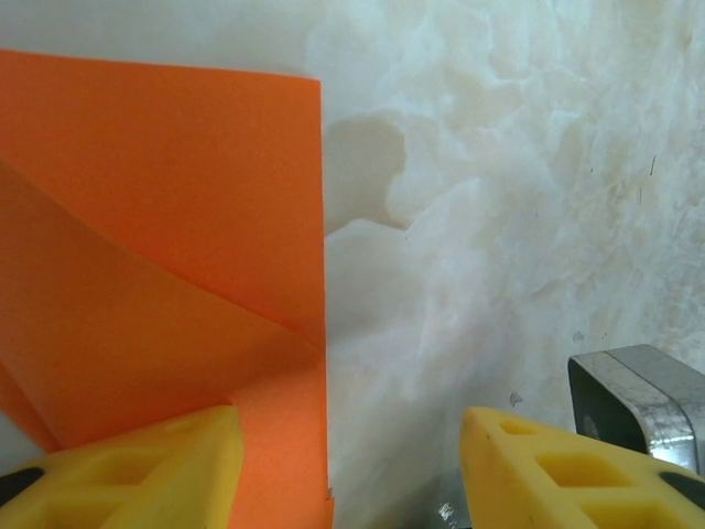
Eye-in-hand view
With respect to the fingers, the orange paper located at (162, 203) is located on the left.
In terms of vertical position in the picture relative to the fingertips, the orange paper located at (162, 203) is further up.
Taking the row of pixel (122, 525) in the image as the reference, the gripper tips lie above it.
